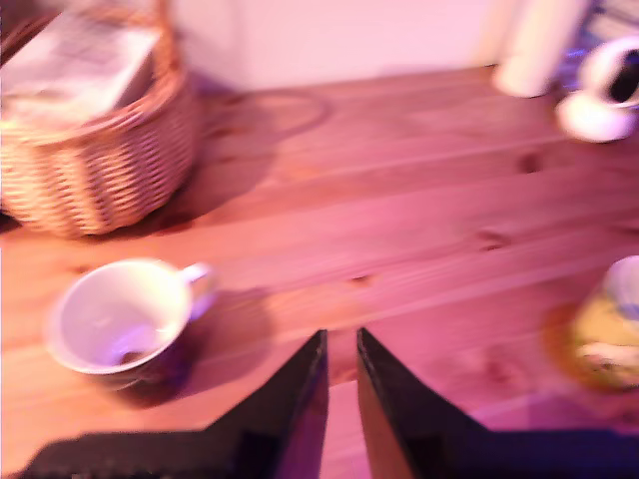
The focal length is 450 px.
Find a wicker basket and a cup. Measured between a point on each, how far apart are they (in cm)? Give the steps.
Wicker basket: at (92, 179), depth ≈ 36.6 cm
Cup: at (116, 326), depth ≈ 34.9 cm
Gap in the image plane ≈ 11.9 cm
Depth gap = 36.6 − 34.9 = 1.7 cm
Distance = √(gap in the image plane² + depth gap²) = √(11.9² + 1.7²) = 12.0 cm
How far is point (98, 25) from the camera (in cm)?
45.2
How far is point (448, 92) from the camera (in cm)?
64.1
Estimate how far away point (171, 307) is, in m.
0.35
